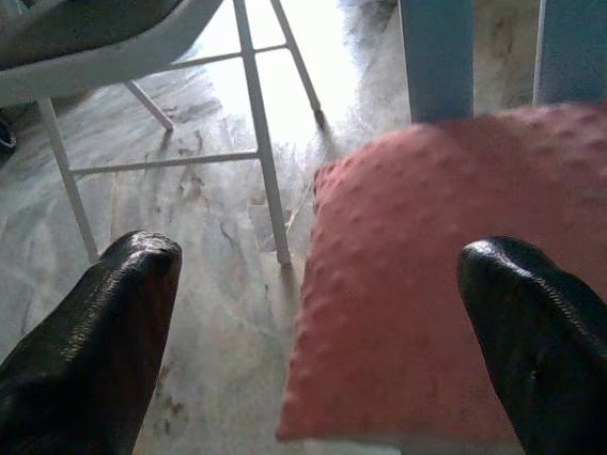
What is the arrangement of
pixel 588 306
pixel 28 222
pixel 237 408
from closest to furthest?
1. pixel 588 306
2. pixel 237 408
3. pixel 28 222

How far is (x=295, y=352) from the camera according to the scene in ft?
0.88

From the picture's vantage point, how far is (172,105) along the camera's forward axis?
1.14 m

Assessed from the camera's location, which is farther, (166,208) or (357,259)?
(166,208)

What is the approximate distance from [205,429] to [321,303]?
441mm

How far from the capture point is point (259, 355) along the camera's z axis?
0.65 metres

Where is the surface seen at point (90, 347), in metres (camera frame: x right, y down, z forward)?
(-0.030, 0.017, 0.060)

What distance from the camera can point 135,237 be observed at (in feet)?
0.30

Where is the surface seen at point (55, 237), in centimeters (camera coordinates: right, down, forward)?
(-54.1, 2.3, 93.0)

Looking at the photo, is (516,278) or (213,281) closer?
(516,278)

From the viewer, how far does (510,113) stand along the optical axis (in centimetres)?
29.0

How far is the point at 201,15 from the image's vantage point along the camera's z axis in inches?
19.22

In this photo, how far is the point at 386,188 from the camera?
10.82 inches

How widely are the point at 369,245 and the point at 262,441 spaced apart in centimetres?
42.6

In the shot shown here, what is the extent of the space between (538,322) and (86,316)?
71 millimetres

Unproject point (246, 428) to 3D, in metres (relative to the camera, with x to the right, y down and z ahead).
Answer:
(-0.078, 0.277, 0.588)

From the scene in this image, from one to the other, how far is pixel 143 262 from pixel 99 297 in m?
0.01

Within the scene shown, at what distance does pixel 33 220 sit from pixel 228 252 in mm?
530

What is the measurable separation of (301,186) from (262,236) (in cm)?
12.9

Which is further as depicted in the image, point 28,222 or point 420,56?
point 28,222

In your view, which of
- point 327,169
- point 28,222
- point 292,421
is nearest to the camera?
point 292,421

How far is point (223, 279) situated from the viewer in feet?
2.48

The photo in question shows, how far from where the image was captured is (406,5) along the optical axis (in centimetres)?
28.2
